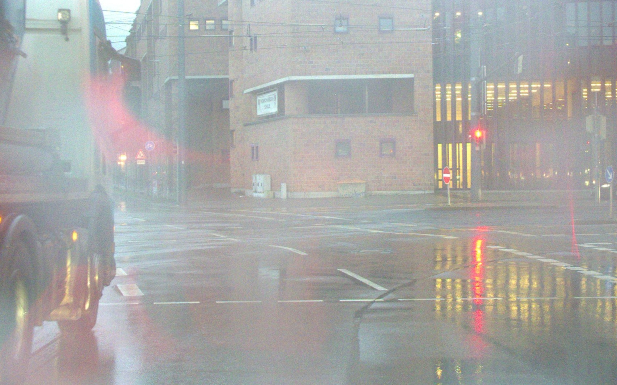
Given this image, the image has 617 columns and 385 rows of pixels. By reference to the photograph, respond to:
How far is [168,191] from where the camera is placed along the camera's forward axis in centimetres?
7888

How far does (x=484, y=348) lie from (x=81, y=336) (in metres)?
3.42

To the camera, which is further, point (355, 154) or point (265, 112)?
point (265, 112)

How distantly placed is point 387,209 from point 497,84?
37.6 feet

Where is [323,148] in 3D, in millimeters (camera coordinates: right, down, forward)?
(806, -2378, 66724)

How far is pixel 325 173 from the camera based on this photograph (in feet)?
219

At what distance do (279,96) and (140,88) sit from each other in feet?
203

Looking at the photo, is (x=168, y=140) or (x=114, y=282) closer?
(x=114, y=282)

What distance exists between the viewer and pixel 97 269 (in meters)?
10.8

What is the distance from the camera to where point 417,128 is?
66.5 metres

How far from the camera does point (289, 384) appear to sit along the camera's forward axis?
28.6ft

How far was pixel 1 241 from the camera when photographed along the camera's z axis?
6.40 m

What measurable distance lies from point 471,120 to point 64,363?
5773cm

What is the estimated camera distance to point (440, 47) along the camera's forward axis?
66.3 meters

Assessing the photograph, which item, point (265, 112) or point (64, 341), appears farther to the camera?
point (265, 112)

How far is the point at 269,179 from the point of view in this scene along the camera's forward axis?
239 feet

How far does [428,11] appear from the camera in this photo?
6623 centimetres

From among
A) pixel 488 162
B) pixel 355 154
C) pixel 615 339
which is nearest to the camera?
pixel 615 339

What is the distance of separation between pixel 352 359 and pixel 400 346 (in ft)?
2.13

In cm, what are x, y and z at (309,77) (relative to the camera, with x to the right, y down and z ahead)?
(6, -618, 6670)

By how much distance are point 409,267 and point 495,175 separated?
6.72m

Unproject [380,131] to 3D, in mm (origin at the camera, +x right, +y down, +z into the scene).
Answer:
(3845, -3263, 66604)

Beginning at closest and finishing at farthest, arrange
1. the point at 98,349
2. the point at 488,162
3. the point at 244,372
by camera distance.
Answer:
the point at 244,372 < the point at 98,349 < the point at 488,162
